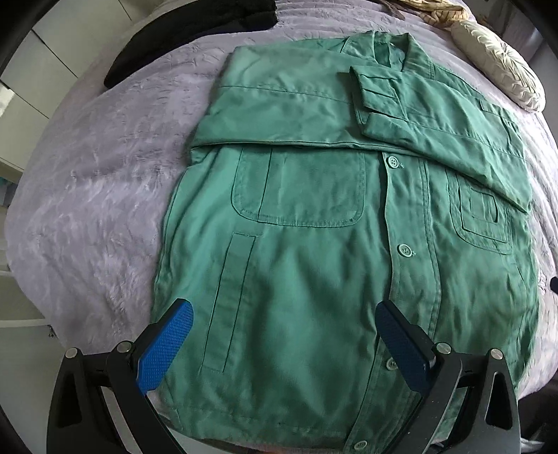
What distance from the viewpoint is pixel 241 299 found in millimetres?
170

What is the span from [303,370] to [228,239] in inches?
5.05

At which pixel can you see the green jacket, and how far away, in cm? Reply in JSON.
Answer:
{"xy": [315, 261], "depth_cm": 17.1}

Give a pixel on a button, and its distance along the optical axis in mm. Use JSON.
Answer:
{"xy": [393, 161], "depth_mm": 198}

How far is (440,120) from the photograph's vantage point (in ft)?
0.625

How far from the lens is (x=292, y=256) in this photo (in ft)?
0.576

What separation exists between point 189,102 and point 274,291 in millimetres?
248

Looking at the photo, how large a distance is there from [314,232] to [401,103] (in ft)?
0.646

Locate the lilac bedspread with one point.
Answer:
(86,194)

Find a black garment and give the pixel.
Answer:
[181,34]

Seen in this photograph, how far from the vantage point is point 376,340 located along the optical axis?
5.61 inches

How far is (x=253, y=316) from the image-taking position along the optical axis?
6.44 inches

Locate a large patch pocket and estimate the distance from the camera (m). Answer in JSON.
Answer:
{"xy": [301, 190], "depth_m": 0.198}

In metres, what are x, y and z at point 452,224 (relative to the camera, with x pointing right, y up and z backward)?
(0.180, 0.005, -0.173)

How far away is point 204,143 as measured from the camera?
0.203m

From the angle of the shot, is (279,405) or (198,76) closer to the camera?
(279,405)

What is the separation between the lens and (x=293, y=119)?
214 millimetres

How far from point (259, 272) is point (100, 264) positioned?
0.708 ft

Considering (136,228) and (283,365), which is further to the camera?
(136,228)

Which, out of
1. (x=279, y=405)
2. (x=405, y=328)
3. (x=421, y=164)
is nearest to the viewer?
(x=405, y=328)

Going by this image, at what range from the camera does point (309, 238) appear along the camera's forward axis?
0.180m

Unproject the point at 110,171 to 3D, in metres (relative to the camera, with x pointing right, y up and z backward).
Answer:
(-0.235, 0.080, -0.230)

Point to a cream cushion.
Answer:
(499, 63)
